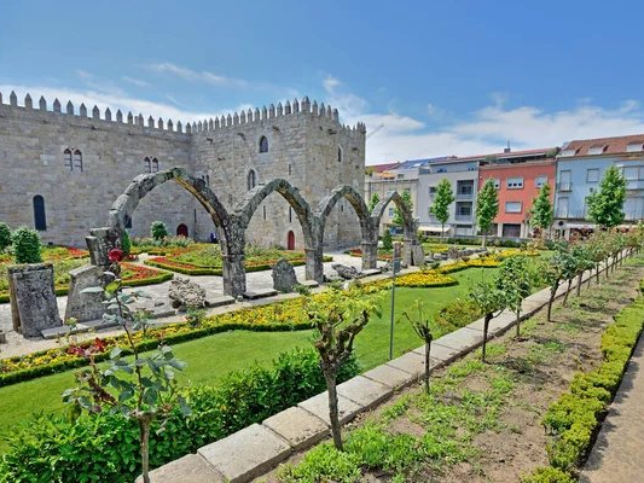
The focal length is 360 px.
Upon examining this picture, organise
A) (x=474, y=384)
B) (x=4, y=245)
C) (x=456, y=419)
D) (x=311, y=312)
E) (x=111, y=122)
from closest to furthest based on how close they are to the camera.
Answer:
(x=311, y=312) → (x=456, y=419) → (x=474, y=384) → (x=4, y=245) → (x=111, y=122)

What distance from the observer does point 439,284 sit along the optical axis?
14139mm

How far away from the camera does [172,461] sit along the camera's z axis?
11.9 ft

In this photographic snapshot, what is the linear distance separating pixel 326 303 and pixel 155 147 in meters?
29.5

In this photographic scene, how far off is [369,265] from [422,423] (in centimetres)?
1259

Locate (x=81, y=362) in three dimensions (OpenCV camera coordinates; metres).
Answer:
(-4.68, 2.36, 6.80)

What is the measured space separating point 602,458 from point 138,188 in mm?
10807

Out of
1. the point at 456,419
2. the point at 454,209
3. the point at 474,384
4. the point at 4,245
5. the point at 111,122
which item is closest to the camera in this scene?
the point at 456,419

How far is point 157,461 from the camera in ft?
12.2

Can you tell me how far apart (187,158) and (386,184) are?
25.1 meters

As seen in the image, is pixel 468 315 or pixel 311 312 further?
pixel 468 315

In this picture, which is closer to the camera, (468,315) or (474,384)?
(474,384)

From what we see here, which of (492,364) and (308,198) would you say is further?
(308,198)

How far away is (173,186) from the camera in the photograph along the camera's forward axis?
29811 mm

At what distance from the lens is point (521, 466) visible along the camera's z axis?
3952 mm

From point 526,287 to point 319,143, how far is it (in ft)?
67.0

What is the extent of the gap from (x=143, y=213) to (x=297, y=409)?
2765 centimetres

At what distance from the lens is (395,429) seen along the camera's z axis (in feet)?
14.7

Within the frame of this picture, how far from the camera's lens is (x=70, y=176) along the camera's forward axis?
79.8 feet

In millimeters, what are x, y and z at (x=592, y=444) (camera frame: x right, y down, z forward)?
(3298, 2486, 4538)

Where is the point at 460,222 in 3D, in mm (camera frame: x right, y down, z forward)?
(15485, -2107, 40926)

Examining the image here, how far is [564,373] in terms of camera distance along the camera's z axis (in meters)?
6.26

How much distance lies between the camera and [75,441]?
10.7 ft
